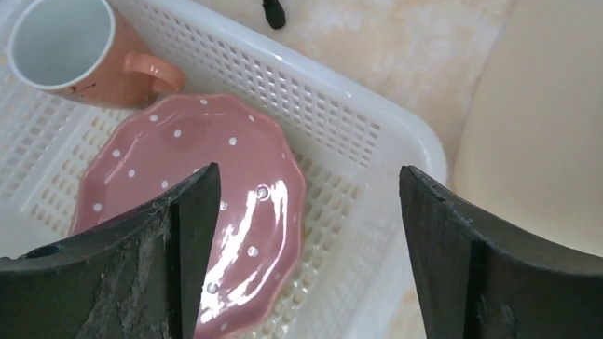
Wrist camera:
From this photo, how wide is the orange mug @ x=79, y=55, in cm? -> 7.1 centimetres.
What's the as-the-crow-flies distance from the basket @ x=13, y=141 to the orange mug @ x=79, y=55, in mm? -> 110 millimetres.
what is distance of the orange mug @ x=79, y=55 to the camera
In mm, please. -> 320 millimetres.
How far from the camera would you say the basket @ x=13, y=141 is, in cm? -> 35.1 centimetres.
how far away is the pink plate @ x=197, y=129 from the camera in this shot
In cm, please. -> 33.3 centimetres.
